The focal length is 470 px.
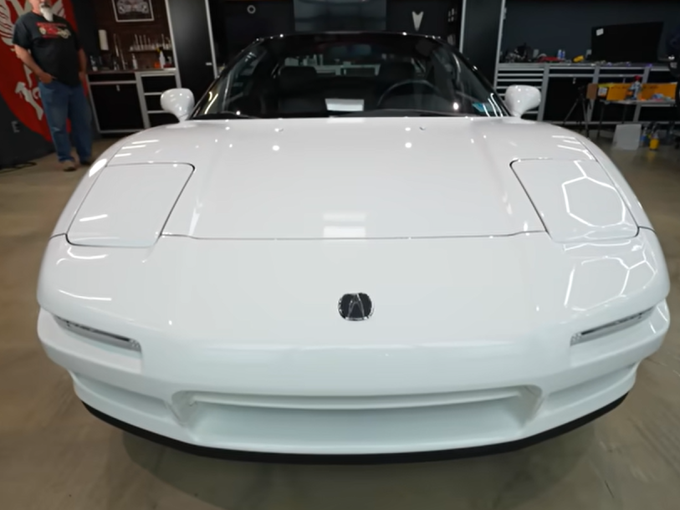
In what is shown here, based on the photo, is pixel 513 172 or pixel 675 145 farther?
pixel 675 145

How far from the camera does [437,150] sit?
134 cm

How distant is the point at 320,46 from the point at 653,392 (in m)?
1.83

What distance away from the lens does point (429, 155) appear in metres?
1.32

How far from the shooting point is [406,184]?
1175 mm

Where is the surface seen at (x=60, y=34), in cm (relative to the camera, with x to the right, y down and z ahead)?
(-266, -210, 459)

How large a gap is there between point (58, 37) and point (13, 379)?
4.13 meters

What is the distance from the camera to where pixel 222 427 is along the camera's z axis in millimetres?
916

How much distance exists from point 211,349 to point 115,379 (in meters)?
0.23

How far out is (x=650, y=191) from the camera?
388cm

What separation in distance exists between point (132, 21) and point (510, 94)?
7566 millimetres

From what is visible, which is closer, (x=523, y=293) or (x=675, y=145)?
(x=523, y=293)

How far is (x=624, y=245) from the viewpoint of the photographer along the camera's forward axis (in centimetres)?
101

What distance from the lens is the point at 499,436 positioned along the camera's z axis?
89 centimetres

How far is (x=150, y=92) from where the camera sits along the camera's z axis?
7.14 meters

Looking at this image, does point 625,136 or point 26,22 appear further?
point 625,136

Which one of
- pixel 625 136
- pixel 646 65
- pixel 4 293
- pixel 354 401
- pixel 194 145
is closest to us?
pixel 354 401

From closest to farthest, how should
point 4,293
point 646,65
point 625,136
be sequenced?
1. point 4,293
2. point 625,136
3. point 646,65

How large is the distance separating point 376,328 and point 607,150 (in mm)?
5927

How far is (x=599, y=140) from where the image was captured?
21.1 feet

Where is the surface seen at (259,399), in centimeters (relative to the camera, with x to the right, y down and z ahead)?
(-15, 26, 87)

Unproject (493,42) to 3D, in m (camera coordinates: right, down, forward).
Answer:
(2.37, -3.27, 7.21)

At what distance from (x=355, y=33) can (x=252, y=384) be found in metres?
1.73
